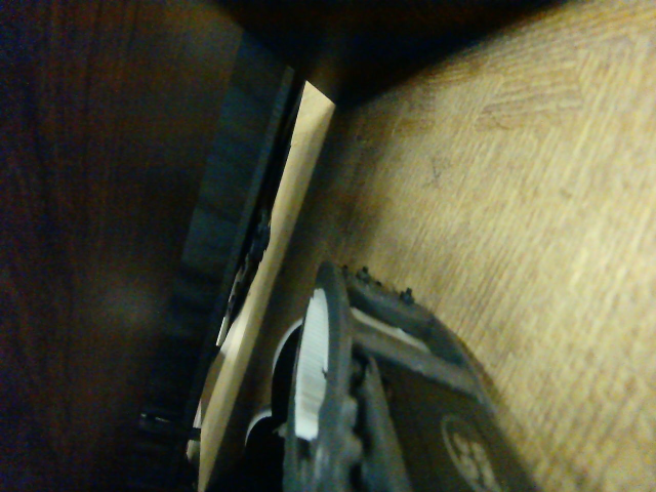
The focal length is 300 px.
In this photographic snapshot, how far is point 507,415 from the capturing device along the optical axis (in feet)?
0.193

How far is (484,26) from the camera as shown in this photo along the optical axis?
10.0 cm

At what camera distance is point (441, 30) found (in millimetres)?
113

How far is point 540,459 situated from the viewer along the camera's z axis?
0.169ft

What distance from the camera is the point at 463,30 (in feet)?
0.350
